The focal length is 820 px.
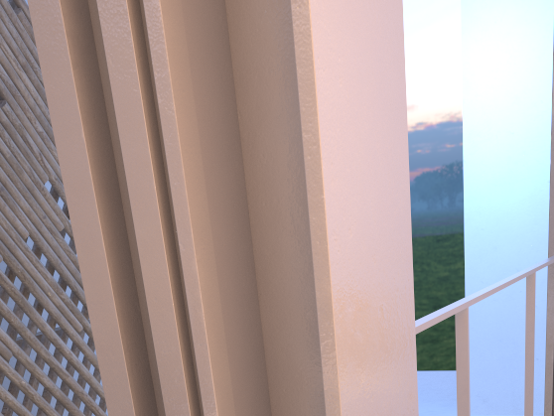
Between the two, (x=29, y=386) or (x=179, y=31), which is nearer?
(x=179, y=31)

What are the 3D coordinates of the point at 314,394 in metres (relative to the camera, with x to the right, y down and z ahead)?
(0.02, 0.11, 0.54)

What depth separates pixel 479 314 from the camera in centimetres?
850

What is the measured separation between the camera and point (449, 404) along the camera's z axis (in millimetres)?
9111

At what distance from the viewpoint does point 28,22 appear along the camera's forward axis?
313 cm

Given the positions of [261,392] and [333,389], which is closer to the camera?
[333,389]

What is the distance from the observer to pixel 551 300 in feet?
7.20

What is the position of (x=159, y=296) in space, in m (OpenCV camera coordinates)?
(-0.07, 0.05, 0.50)

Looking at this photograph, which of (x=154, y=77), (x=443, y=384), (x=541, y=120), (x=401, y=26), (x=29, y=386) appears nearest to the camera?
(x=154, y=77)

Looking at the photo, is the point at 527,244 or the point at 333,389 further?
the point at 527,244

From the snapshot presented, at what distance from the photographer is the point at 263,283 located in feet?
1.81

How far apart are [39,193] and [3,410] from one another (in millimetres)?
711

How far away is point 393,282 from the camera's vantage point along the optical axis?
55 cm

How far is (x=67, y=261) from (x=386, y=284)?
2.66m

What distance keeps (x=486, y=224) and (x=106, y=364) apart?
8241 millimetres

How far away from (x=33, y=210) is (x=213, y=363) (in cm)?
257

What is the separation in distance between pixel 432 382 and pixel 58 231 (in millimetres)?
8118

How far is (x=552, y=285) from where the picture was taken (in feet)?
7.20

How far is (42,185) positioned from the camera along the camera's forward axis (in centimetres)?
302

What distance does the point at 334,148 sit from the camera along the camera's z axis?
0.47m

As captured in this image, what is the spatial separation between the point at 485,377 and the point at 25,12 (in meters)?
6.42

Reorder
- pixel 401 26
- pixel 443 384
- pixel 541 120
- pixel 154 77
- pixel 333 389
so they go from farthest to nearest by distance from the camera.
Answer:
pixel 443 384
pixel 541 120
pixel 401 26
pixel 154 77
pixel 333 389

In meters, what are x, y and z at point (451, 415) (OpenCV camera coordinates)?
(1.82, 1.98, 8.57)
